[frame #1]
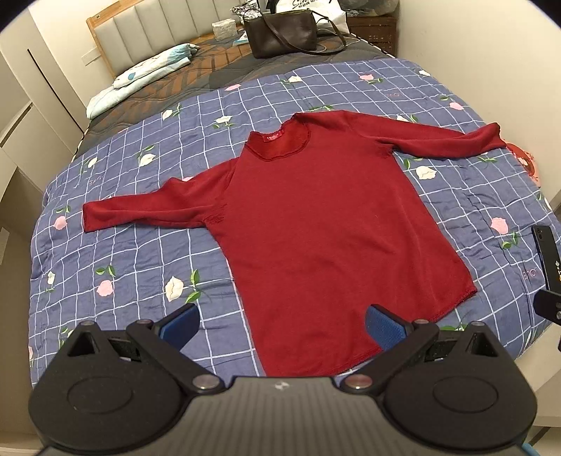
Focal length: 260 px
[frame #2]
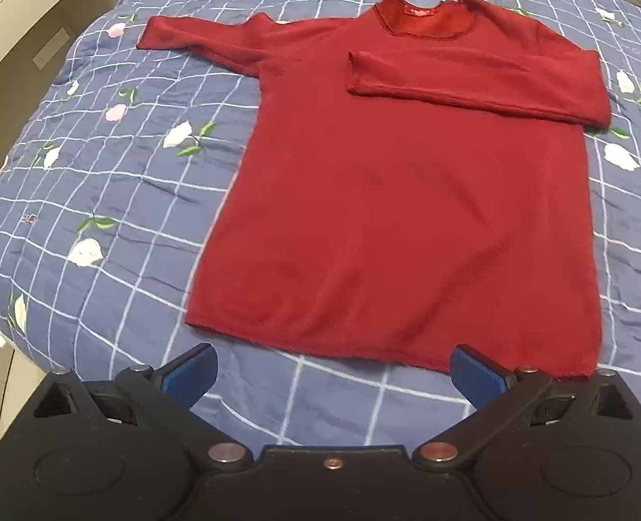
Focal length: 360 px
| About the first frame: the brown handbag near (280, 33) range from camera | 34 in |
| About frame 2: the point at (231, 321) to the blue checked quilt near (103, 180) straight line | 13 in |
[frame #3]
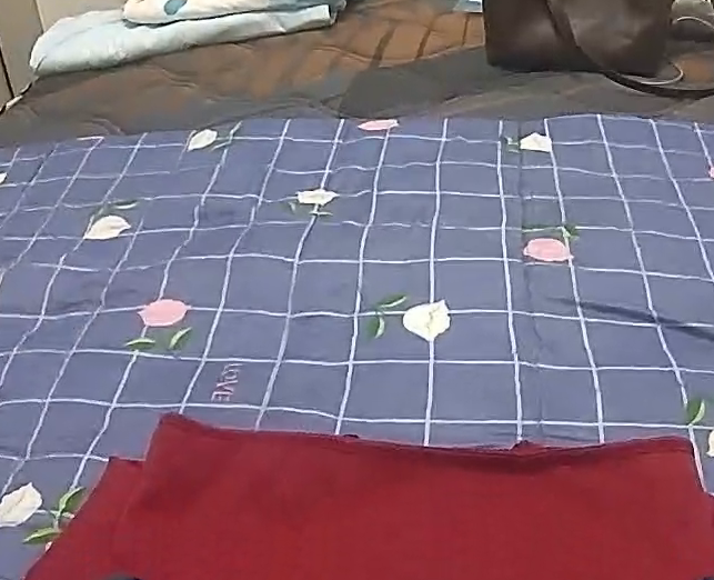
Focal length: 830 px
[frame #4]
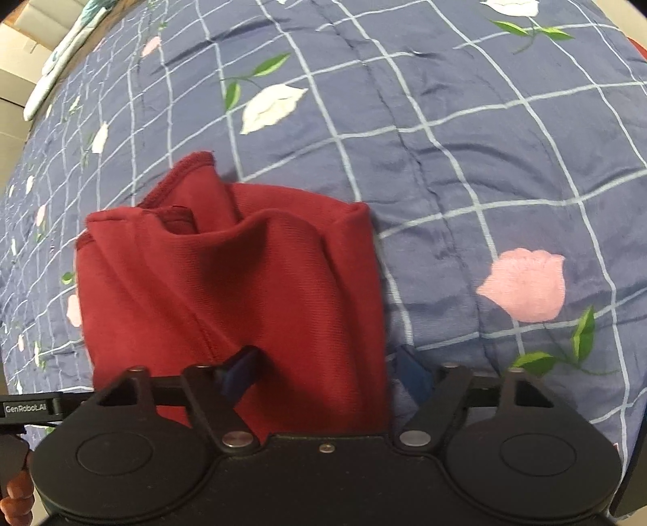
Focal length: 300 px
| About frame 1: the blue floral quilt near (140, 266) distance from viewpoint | 20 in |
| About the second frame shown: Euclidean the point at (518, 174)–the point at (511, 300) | 5 in |
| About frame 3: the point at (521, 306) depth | 30 in |
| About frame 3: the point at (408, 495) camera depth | 22 in |
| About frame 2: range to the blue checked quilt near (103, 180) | 18 in |
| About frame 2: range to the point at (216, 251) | 14 in |
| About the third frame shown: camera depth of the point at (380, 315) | 31 in |
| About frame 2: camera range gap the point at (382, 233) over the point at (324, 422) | 2 in |
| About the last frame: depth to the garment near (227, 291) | 5 in |
